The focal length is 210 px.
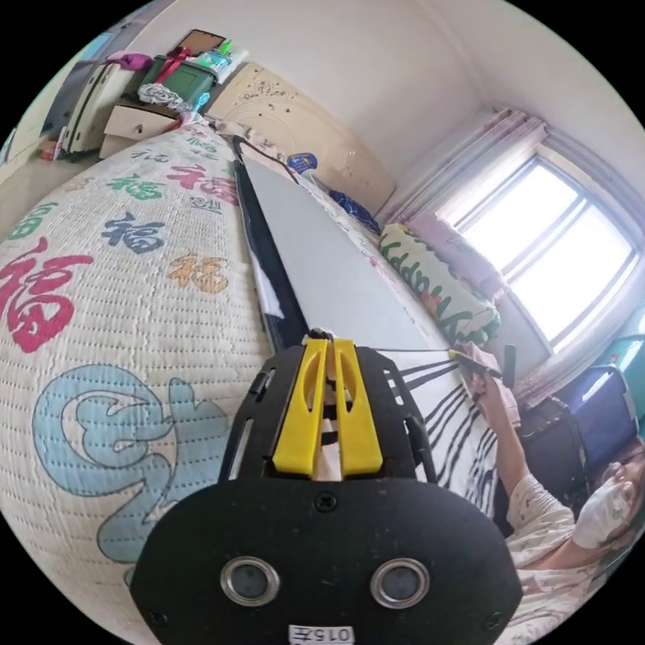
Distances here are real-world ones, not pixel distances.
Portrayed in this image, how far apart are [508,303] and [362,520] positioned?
2.000m

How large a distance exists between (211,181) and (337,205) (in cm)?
143.4

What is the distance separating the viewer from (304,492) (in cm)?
4.5

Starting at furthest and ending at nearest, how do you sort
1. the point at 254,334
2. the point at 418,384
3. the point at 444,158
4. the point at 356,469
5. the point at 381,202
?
the point at 381,202 > the point at 444,158 > the point at 418,384 > the point at 254,334 > the point at 356,469

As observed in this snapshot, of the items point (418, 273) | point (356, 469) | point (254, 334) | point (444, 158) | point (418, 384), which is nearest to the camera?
point (356, 469)

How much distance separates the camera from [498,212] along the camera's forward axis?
5.396 feet

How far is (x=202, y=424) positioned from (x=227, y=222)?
336 millimetres

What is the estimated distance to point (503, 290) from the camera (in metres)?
1.056

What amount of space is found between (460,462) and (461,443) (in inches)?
2.20

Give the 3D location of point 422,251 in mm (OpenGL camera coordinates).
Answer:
(681, 494, -1322)

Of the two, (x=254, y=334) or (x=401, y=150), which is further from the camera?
(x=401, y=150)

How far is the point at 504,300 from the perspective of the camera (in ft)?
4.450

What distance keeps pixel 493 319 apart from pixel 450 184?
1.565 m

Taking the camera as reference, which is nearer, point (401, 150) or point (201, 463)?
point (201, 463)

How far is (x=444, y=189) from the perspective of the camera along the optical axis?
5.584ft

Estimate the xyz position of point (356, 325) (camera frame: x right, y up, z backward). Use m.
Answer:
(0.059, -0.006, -0.371)

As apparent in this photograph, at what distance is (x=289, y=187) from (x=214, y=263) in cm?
88.1

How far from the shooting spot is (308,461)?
0.059 m

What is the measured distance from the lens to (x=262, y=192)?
0.568m

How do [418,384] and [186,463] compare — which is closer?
[186,463]

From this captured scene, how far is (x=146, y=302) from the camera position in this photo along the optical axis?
0.533 ft

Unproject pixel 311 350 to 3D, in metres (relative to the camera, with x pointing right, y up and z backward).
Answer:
(-0.006, -0.015, -0.111)

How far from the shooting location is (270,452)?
0.062 meters
